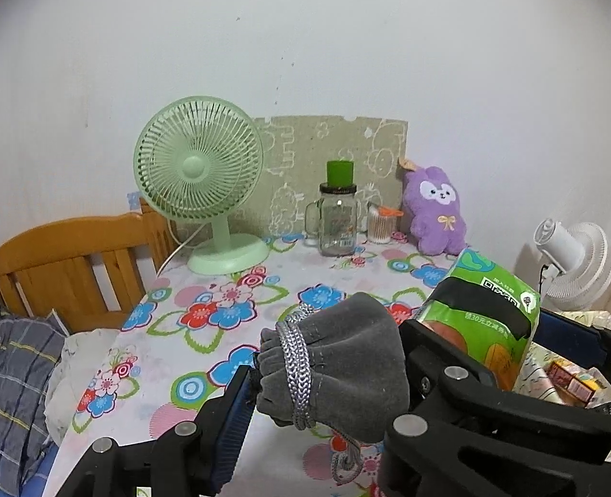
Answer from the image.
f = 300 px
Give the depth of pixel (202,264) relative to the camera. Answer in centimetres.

55.5

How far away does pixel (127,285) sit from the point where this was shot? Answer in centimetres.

70.2

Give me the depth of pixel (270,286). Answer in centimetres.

49.3

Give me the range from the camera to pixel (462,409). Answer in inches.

2.3

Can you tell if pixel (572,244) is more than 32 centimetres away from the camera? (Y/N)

Y

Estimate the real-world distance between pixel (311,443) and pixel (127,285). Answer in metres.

0.692

